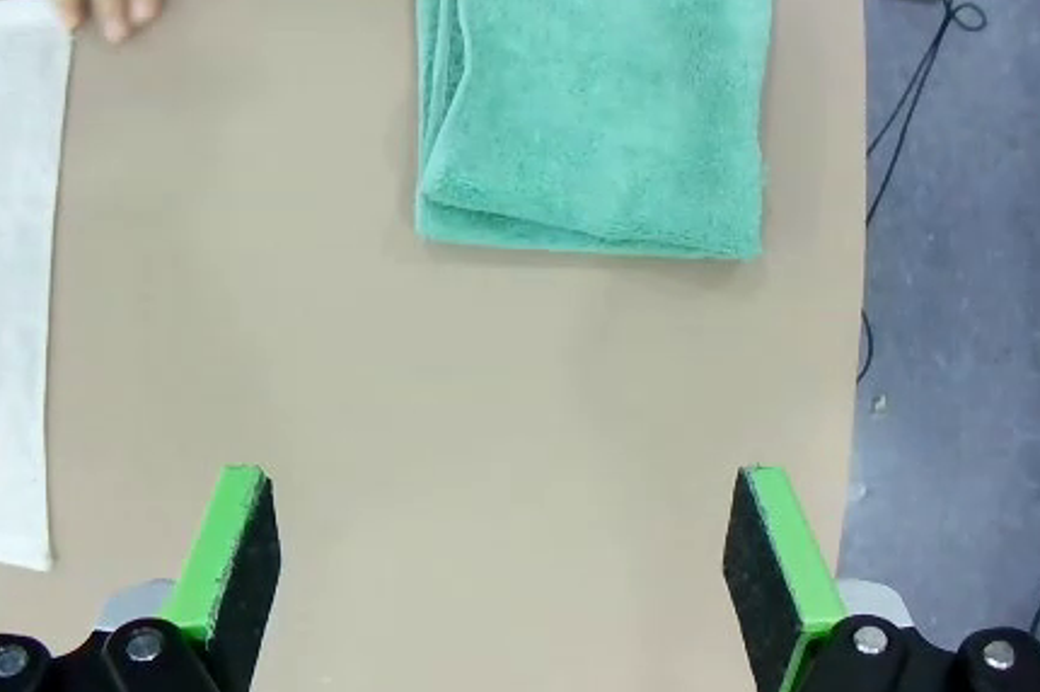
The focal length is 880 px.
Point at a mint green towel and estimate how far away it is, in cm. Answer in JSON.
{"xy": [593, 25], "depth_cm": 41.8}
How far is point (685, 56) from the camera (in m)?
0.413
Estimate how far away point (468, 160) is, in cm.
41.9
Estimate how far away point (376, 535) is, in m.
0.446
